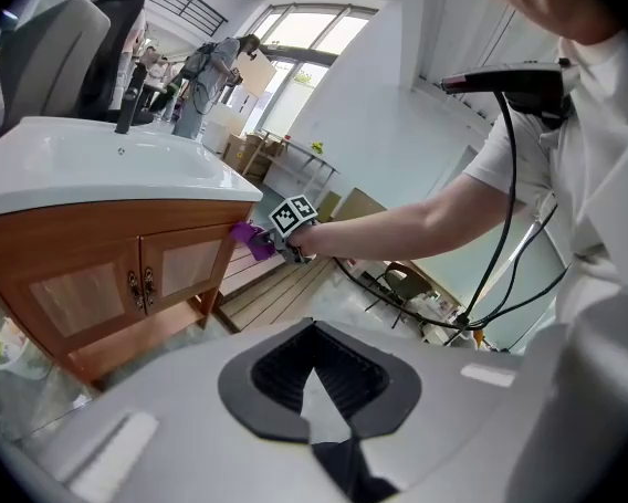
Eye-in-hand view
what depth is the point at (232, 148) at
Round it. 2.1 m.
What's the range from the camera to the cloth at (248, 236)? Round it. 0.5 m.
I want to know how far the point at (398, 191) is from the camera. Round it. 2.2 m.
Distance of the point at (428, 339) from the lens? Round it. 2.0 m.
